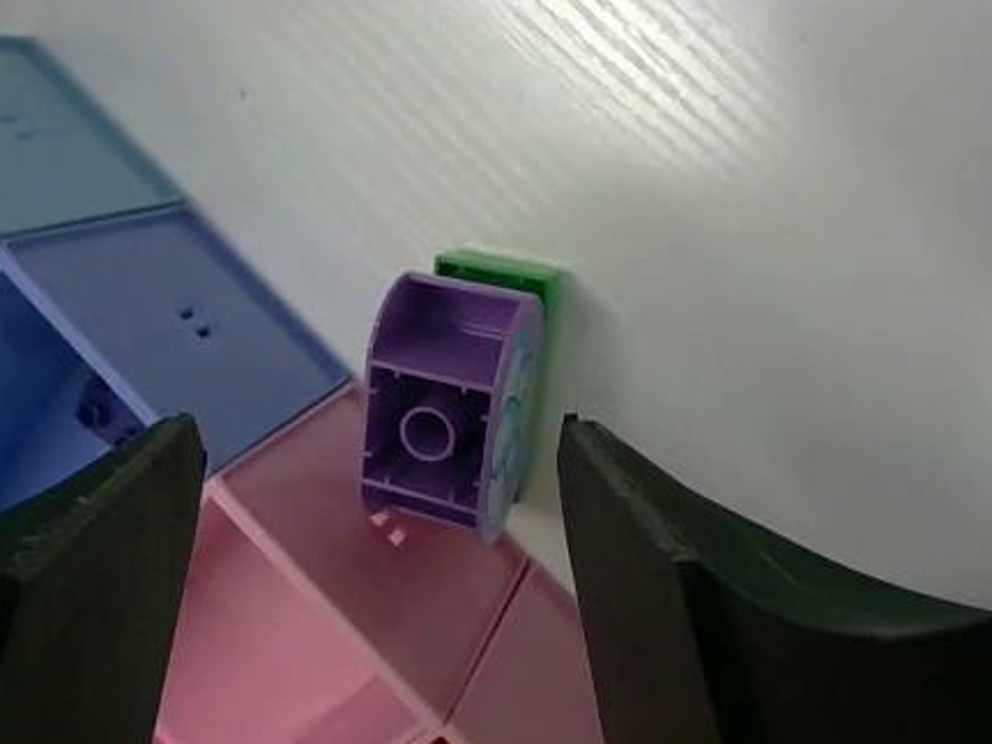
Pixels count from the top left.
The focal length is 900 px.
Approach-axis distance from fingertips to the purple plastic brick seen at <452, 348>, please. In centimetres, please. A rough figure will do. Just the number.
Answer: 5
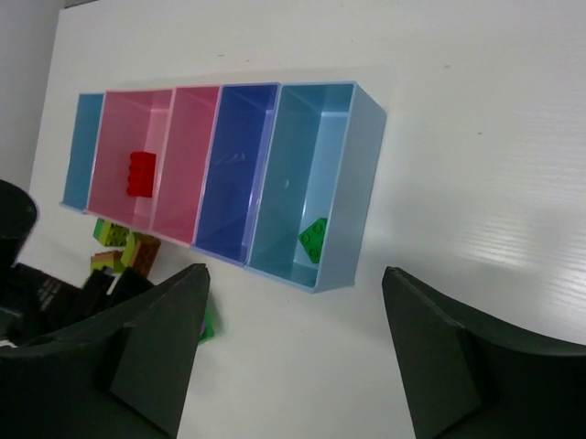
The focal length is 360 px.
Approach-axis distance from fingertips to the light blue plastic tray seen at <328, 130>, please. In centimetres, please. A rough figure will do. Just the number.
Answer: 23
